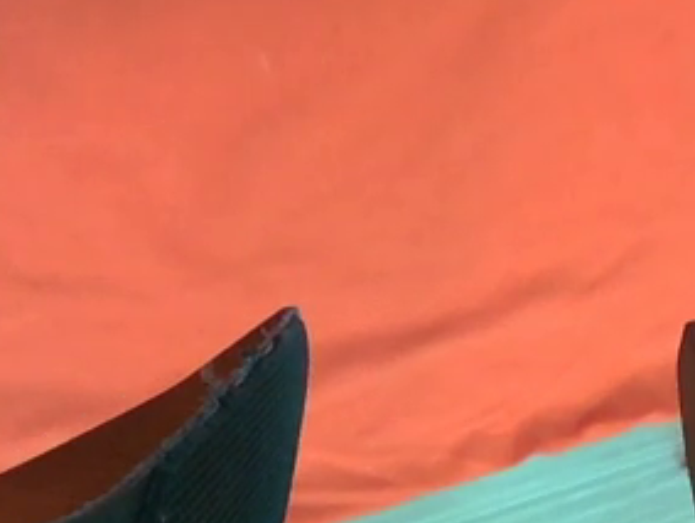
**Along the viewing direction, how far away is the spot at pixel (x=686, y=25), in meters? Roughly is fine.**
Looks like 0.25 meters.

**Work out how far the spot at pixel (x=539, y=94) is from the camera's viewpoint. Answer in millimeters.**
That's 248 millimeters.

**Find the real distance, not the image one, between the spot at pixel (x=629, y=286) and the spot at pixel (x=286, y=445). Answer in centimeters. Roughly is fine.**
About 21 centimeters, straight-line.

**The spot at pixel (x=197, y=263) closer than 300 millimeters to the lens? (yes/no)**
yes

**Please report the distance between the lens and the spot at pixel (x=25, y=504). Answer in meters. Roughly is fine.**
I'd estimate 0.08 meters.

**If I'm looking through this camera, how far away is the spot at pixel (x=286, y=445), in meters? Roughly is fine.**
It's roughly 0.14 meters from the lens.

